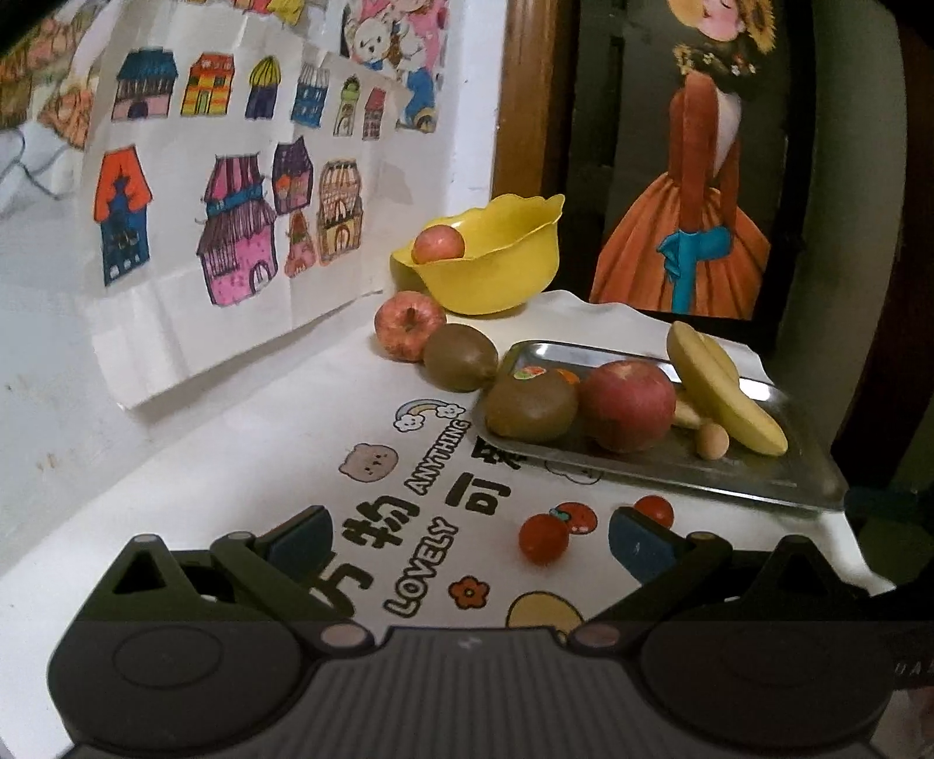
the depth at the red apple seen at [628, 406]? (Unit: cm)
roughly 26.4 centimetres
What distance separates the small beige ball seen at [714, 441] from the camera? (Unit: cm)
roughly 27.8 centimetres
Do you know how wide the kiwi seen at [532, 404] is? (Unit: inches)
roughly 1.6 inches
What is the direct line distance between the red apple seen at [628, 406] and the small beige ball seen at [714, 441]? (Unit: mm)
roughly 81 millimetres
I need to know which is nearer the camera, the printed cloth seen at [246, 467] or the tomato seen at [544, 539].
the tomato
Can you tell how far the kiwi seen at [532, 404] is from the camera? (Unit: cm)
roughly 27.2 centimetres
